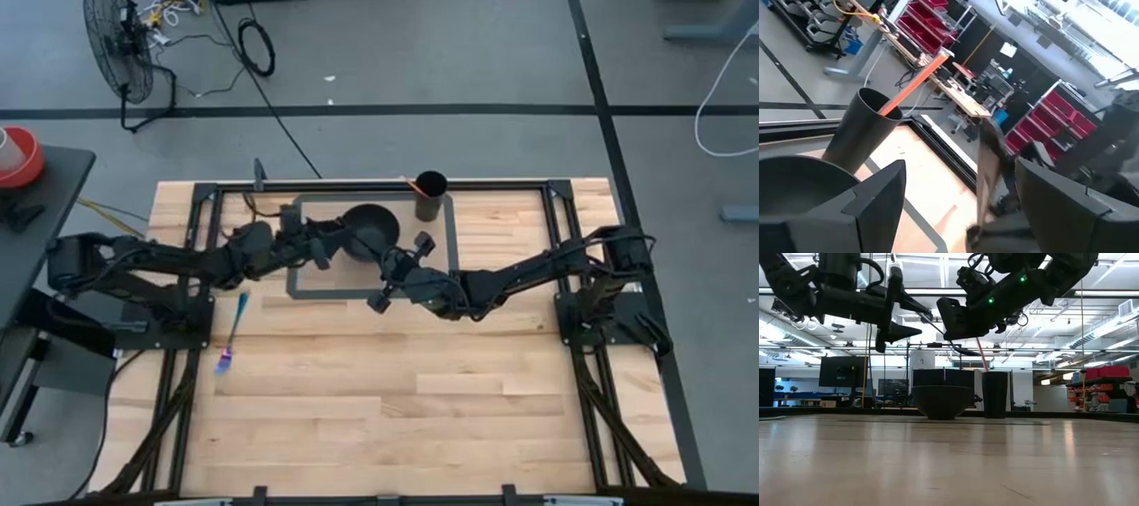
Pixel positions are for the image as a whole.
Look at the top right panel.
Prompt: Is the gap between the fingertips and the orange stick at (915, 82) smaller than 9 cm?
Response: No.

